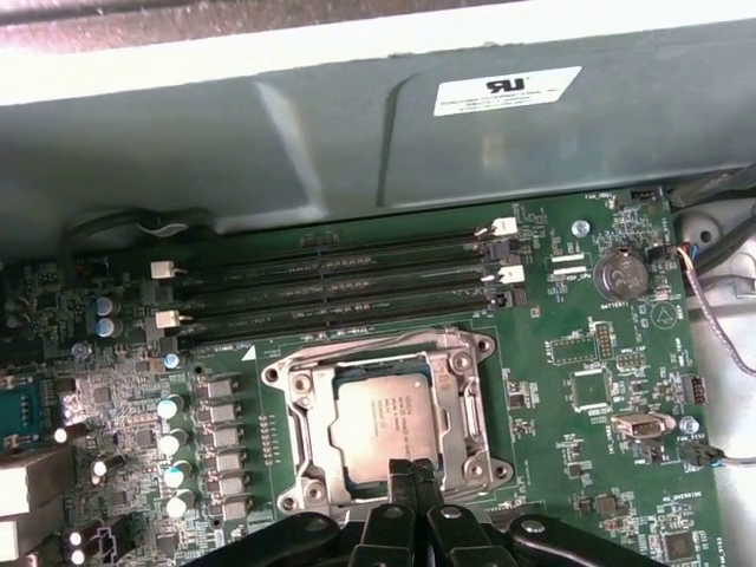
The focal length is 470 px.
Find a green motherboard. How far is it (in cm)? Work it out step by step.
Pixel: (229, 366)
Endpoints: (16, 450), (696, 374)
Apparent size = √((696 - 16)² + (450 - 374)²) = 684 px
Real size ≈ 30.0 cm
Depth = focal length × real size / apparent size = 470 × 30.0 / 684 = 20.6 cm
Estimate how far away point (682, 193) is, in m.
0.20
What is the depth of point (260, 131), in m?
0.12
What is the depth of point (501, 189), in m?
0.20
